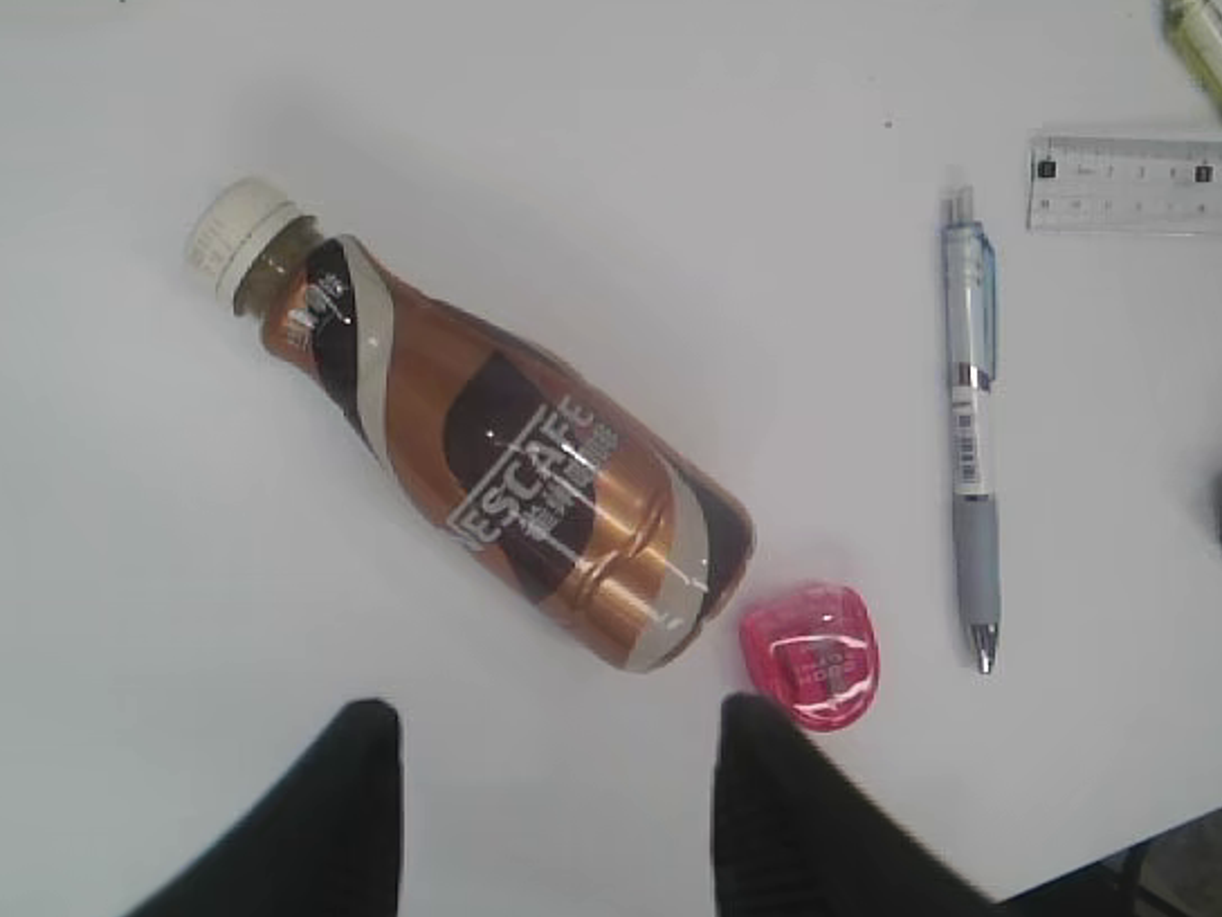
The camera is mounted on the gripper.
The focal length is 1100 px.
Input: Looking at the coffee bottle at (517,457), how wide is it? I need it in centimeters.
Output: 4.9 cm
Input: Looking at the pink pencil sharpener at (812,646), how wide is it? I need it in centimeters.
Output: 3.8 cm
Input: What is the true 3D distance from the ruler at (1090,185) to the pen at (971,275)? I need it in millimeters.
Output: 53 mm
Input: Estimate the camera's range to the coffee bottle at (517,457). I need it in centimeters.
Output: 27.4 cm
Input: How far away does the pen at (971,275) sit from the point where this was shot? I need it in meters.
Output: 0.337 m
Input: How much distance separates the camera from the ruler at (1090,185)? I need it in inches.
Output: 13.7 in
